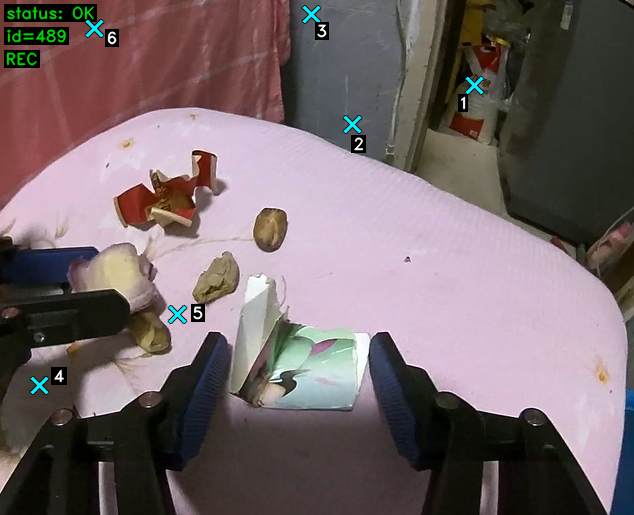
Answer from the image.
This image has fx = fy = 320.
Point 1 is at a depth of 1.105 metres.
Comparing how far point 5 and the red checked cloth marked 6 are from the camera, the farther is the red checked cloth marked 6.
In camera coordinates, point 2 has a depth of 0.604 metres.
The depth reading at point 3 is 0.455 metres.
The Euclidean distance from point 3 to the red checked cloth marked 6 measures 0.410 metres.
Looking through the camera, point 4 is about 0.087 metres away.
